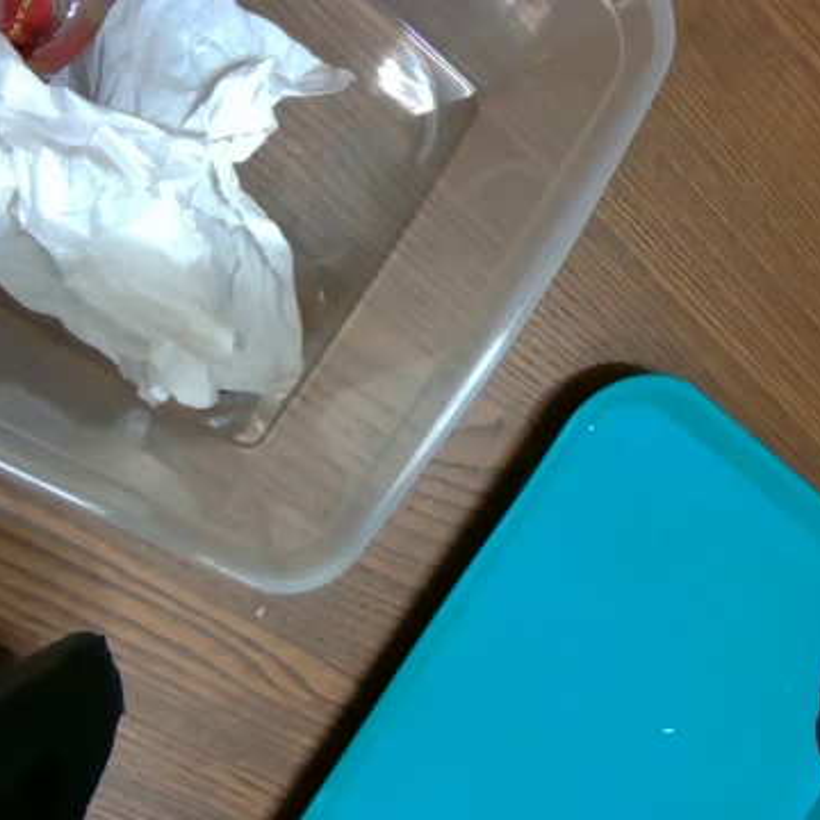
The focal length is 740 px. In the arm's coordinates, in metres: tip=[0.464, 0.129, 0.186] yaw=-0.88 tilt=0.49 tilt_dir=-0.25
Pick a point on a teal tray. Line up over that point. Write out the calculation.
Teal tray: at (602, 693)
Going straight down, the gripper lands at: (261, 419)
Offset right in the image ≈ 0.150 m
Offset up in the image ≈ -0.141 m
Image right, in the arm's axes = (cos(yaw), sin(yaw)) = (cos(-0.88), sin(-0.88)) = (0.637, -0.771)
Image up, in the arm's axes = (-sin(yaw), cos(yaw)) = (0.771, 0.637)
Move = offset right × image right + offset up × image up = 0.150 × (0.637, -0.771) + (-0.141) × (0.771, 0.637) = (-0.013, -0.205) m
New position = tip + move = (0.464, 0.129) + (-0.013, -0.205) = (0.451, -0.076) m
Distance to move = √((-0.013)² + (-0.205)²) = 0.205 m
Lined up before the move (within 0.02 m)? 0.205 ≥ 0.02, so no
